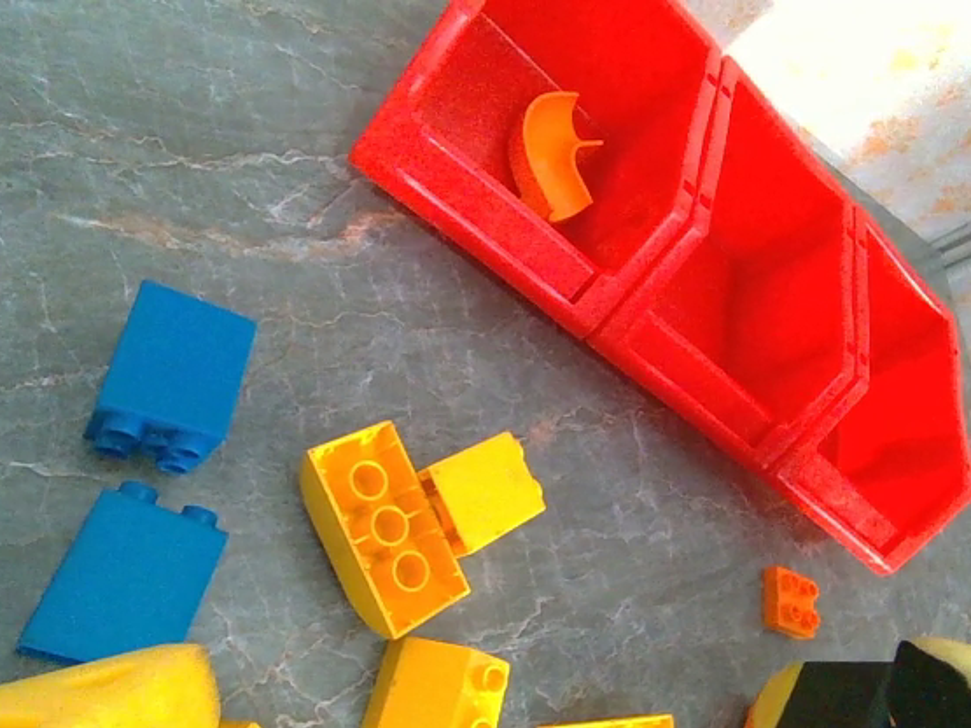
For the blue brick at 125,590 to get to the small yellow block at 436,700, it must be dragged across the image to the right.
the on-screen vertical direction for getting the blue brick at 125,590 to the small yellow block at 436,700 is down
